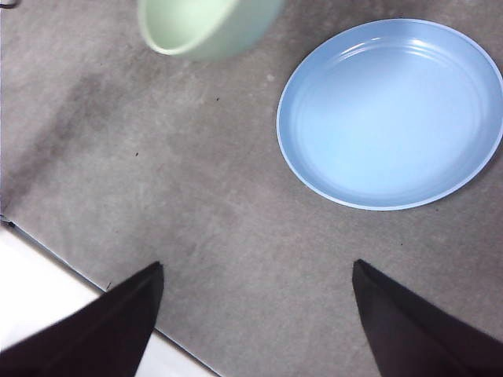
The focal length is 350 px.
Would you say the end effector should go up or down, in its camera view, to point directly at the blue plate at 390,111?
up

Which way is the blue plate at 390,111, left or right of the gripper jaws?
right

Along the gripper's pointing direction, how far is the fingertip plane from the blue plate at 390,111, in meters? A rough figure will do. Leave out the unit.
0.25

